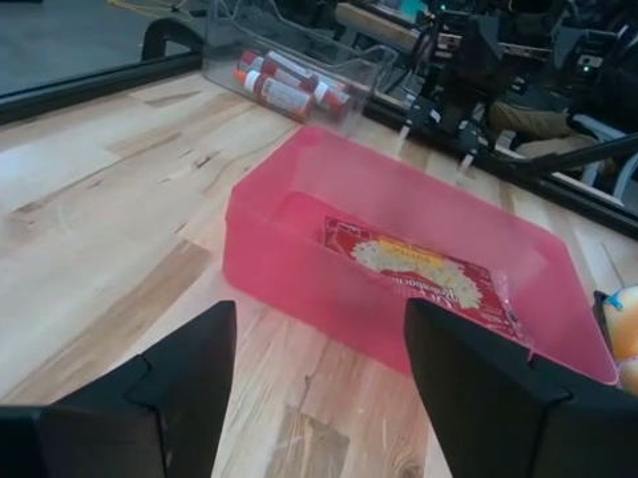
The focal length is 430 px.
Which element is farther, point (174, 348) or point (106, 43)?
point (106, 43)

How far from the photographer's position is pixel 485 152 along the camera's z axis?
69.2 cm

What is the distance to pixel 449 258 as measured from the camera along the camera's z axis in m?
0.404

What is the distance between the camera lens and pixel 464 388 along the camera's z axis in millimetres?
80

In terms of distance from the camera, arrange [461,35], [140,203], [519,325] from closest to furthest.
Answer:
1. [140,203]
2. [519,325]
3. [461,35]

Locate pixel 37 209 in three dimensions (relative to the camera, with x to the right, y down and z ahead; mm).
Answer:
(-198, -21, 288)

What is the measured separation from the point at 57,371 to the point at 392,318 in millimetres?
188

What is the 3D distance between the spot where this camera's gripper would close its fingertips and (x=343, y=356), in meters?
0.185

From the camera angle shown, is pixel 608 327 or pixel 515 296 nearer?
pixel 608 327

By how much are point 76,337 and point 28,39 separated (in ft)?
10.437

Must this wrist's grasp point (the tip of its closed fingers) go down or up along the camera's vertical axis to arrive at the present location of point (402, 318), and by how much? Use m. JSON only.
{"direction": "down", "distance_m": 0.028}

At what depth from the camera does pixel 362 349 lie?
292mm

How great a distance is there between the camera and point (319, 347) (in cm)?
28.3

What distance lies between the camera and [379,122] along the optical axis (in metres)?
0.713

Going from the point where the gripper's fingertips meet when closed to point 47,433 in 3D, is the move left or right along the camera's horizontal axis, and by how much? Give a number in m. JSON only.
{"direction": "left", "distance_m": 0.024}

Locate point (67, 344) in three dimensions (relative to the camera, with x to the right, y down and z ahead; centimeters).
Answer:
(-13.5, 5.7, 22.0)

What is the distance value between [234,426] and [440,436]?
6.15 inches

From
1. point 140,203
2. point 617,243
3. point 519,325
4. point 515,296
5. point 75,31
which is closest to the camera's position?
point 140,203

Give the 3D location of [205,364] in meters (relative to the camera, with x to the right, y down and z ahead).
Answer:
(-0.020, 0.022, 0.075)

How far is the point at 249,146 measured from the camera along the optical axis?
0.481 metres

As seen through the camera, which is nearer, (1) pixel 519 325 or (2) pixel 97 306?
(2) pixel 97 306

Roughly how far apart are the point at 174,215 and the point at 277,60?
1.095 feet

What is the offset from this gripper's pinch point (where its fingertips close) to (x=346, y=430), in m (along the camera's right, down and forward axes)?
(0.013, 0.088, 0.132)

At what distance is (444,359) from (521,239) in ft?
1.178

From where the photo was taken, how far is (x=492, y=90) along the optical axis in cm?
64.3

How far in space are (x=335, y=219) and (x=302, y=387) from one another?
0.173 metres

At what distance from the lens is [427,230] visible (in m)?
0.428
